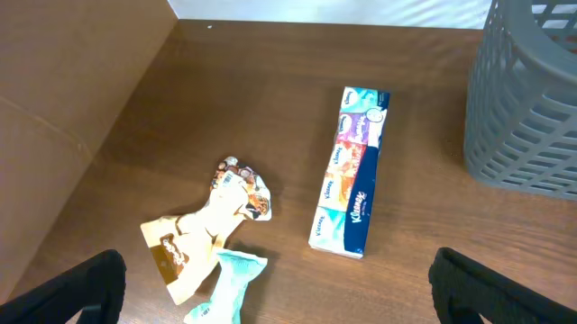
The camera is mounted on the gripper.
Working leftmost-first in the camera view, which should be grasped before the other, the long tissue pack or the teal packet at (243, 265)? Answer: The teal packet
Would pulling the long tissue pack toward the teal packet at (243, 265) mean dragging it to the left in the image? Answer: Yes
